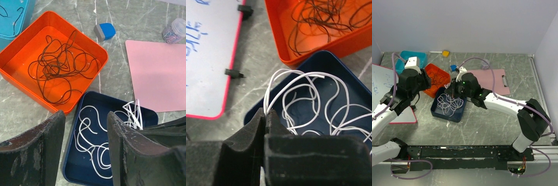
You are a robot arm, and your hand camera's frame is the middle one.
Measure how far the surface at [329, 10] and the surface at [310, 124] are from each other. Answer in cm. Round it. 21 centimeters
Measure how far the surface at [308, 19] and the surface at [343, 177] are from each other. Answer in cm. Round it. 33 centimeters
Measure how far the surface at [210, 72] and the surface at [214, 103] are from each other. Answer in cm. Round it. 7 centimeters
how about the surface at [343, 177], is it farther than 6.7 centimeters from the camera nope
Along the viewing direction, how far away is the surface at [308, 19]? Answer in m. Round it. 0.32 meters
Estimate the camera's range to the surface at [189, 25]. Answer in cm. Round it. 34 centimeters
